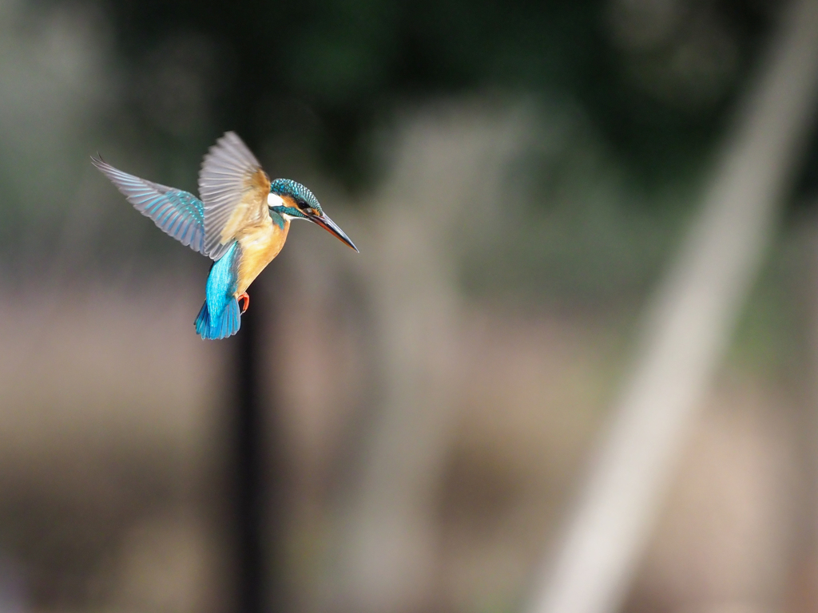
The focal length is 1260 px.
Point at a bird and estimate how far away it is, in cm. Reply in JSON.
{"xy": [226, 223], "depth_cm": 80.8}
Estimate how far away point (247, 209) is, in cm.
80.5
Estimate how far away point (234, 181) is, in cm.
78.2
